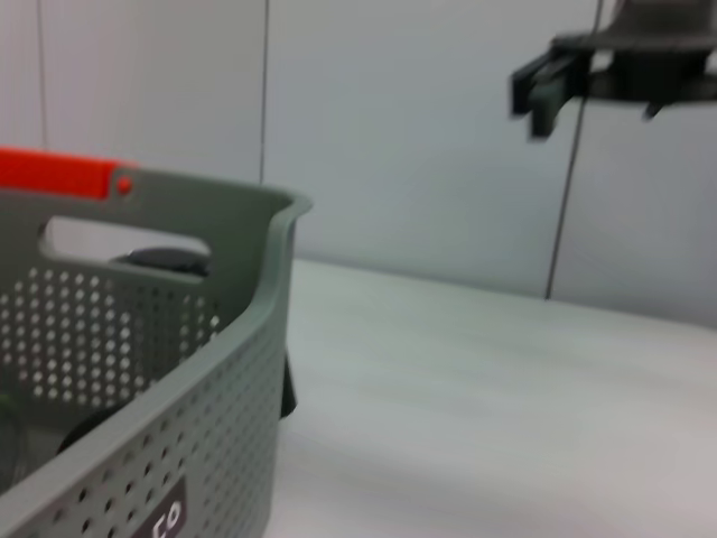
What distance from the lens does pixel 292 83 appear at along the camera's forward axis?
0.861 meters

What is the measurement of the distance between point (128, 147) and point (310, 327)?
17.22 inches

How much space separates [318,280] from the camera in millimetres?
821

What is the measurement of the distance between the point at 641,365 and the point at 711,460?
163mm

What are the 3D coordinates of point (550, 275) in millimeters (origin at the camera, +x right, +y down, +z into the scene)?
(247, 2, 850)

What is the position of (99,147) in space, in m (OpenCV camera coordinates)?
(-0.347, -0.174, 0.948)

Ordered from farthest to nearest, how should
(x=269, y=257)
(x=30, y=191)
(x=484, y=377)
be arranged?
(x=484, y=377) → (x=30, y=191) → (x=269, y=257)

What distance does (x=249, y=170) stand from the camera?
0.908 meters

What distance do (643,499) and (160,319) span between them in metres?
0.329

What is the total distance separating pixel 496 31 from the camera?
30.97 inches

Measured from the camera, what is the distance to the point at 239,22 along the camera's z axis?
855 millimetres

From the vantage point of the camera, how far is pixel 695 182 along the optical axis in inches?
30.71

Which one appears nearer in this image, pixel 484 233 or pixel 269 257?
pixel 269 257

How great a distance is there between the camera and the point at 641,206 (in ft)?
2.630

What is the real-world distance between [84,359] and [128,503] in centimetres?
24.0

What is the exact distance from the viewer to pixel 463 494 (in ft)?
1.418

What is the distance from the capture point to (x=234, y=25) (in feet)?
2.812

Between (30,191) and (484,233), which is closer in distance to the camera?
(30,191)

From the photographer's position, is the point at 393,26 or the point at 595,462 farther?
the point at 393,26

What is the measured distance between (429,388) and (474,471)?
0.387 feet

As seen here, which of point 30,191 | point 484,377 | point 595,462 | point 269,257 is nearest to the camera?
point 269,257

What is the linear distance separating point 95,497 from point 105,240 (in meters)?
0.530

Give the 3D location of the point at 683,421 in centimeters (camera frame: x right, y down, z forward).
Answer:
(26.9, 12.0, 55.8)
